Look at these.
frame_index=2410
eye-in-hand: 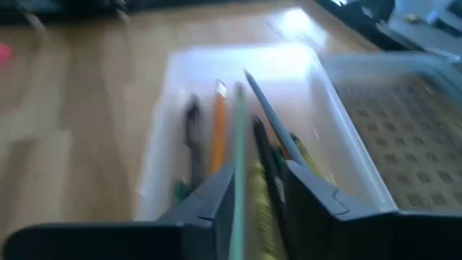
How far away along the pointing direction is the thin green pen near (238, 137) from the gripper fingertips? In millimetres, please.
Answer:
roughly 85 millimeters
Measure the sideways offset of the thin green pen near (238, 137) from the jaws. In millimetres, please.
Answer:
8 millimeters to the left
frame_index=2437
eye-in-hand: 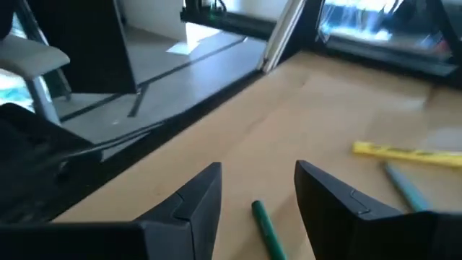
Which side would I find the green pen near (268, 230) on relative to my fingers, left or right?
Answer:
right
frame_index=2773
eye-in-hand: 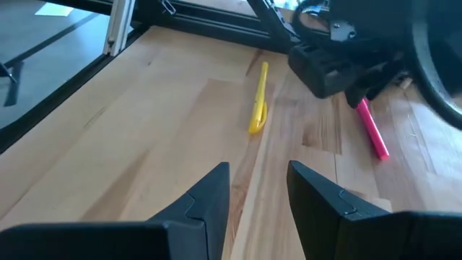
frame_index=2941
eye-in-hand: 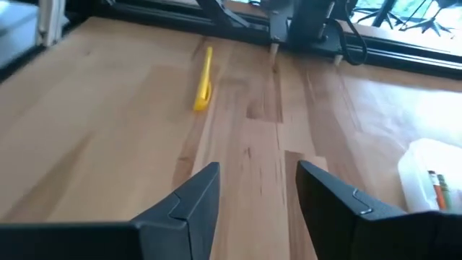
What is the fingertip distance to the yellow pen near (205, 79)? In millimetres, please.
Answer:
roughly 205 millimeters
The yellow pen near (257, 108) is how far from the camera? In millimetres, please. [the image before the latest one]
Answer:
roughly 271 millimeters
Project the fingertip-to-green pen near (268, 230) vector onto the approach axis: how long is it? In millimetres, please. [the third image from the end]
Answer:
roughly 16 millimeters
